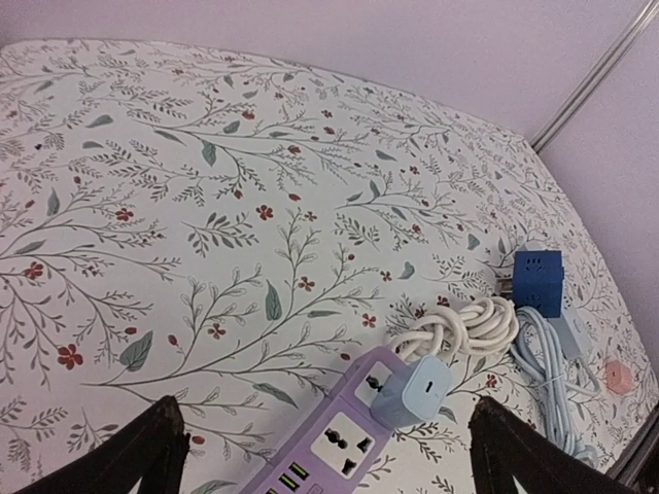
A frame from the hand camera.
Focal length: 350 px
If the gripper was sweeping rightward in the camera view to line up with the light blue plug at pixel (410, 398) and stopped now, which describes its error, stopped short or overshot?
Stopped short.
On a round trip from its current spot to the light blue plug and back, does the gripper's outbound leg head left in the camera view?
No.
